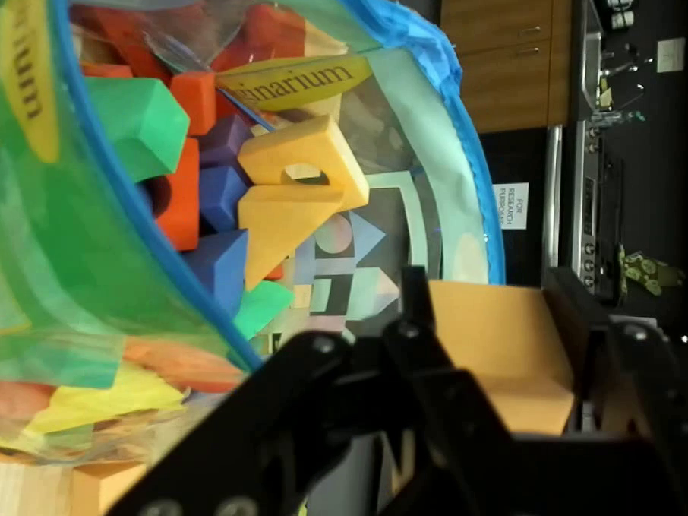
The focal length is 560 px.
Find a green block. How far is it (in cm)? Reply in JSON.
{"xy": [139, 124], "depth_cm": 27.3}
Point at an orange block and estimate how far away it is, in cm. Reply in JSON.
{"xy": [503, 340], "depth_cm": 14.7}
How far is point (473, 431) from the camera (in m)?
0.087
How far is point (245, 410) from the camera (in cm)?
9.7
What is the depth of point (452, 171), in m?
0.402
